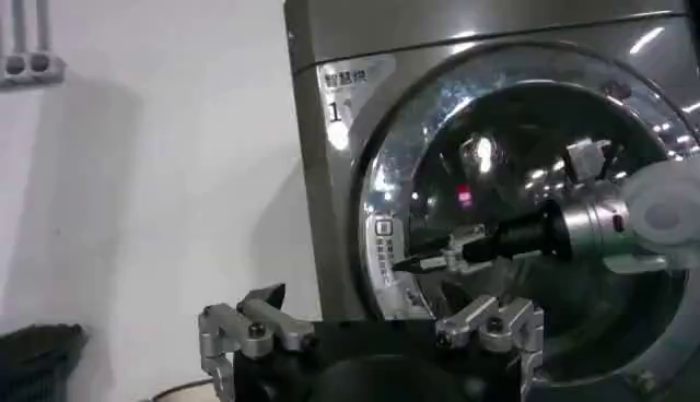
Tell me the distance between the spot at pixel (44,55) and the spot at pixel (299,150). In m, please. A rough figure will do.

About 1.0 m

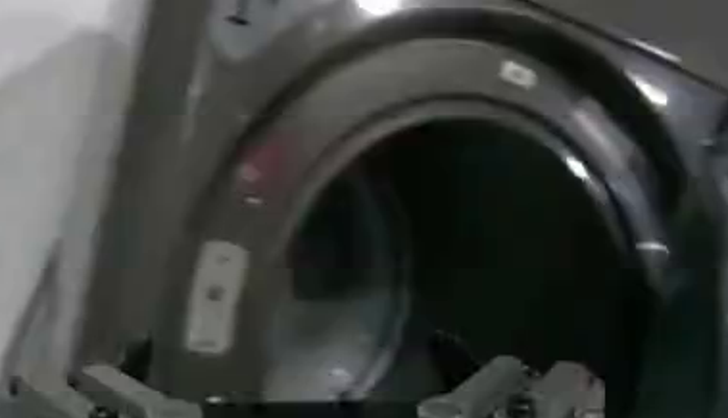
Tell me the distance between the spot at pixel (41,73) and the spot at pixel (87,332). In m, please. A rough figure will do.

About 0.7 m

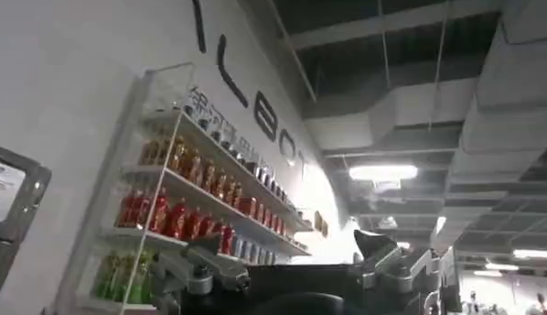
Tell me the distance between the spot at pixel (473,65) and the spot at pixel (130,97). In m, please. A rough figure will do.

About 4.5 m

